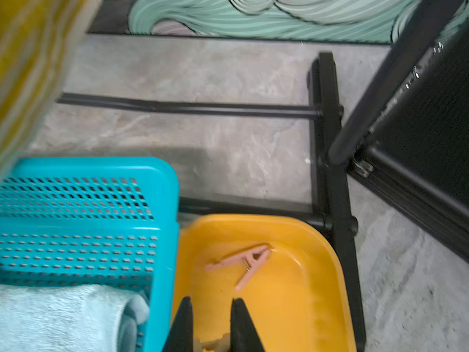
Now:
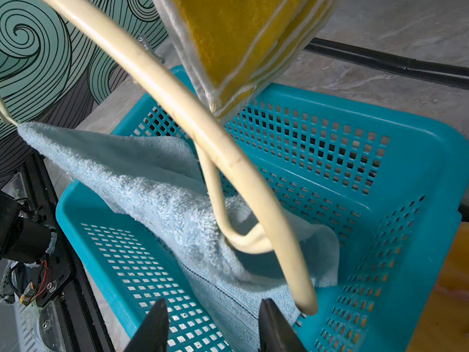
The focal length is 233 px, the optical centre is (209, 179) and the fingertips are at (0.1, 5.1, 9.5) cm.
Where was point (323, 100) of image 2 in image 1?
[75, 162]
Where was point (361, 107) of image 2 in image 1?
[105, 161]
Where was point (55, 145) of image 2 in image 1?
out of view
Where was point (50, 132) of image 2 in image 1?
out of view
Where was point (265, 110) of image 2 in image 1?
[29, 182]
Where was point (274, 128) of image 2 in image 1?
[49, 195]
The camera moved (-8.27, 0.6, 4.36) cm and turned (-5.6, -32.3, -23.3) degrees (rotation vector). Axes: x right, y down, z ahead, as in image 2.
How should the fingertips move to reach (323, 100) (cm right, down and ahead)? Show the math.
Same point in image 1: (75, 162)
Lens distortion: small
With the camera's turn undone = (75, 162) rotated by (5.6, 32.3, 23.3) degrees = (234, 121)
Disparity in x = 234 - 323 = -89 px
Pixels from centre = 234 - 209 = 25 px
Depth = (focal length × move right - pixels from centre × move ahead) / disparity = (233 × (-8.27) - 25 × 4.36) / (-89) = (-1926.91 - 109) / (-89) = -2035.91 / (-89) = 22.9 cm
Right of the camera ≈ 11.2 cm
Down from the camera ≈ -7.2 cm
From the fingertips = (right, down, depth) - fingertips = (11.2, -7.2, 22.9) - (0.1, 5.1, 9.5) = (11.1, -12.3, 13.4) cm
Would closing now pinch that exact spot? no
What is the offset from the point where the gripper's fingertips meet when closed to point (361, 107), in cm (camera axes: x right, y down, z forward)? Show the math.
Same point in image 1: (105, 161)
Lens distortion: small
With the camera's turn undone = (105, 161) rotated by (5.6, 32.3, 23.3) degrees = (258, 128)
Disparity in x = 258 - 361 = -103 px
Pixels from centre = 258 - 209 = 49 px
Depth = (focal length × move right - pixels from centre × move ahead) / disparity = (233 × (-8.27) - 49 × 4.36) / (-103) = (-1926.91 - 213.64) / (-103) = -2140.55 / (-103) = 20.8 cm
Right of the camera ≈ 13.5 cm
Down from the camera ≈ -6.0 cm
From the fingertips = (right, down, depth) - fingertips = (13.5, -6.0, 20.8) - (0.1, 5.1, 9.5) = (13.4, -11.1, 11.3) cm
Would closing now pinch that exact spot? no
